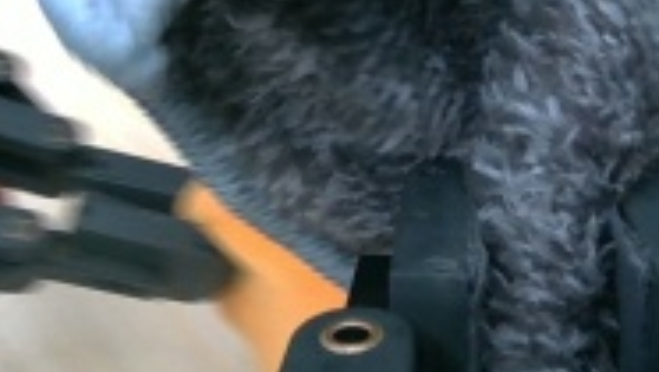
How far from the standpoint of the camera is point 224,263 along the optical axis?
185mm

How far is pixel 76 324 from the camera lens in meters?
0.293

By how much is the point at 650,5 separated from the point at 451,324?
42 millimetres

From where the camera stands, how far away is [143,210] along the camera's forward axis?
0.187 m

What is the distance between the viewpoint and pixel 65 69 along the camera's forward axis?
36.6cm

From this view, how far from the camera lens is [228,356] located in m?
0.274

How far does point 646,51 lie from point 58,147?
0.485ft

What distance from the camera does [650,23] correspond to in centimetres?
8.2

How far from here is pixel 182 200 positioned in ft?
0.623

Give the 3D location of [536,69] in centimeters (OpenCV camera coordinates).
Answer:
(2.5, -1.4, 8.8)

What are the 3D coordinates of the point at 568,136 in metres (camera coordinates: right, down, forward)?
(0.028, -0.006, 0.086)

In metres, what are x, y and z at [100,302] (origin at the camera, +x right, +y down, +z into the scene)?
(-0.080, 0.042, 0.296)

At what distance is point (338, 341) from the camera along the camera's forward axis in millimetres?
74

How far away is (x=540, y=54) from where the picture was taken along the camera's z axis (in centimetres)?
8.8
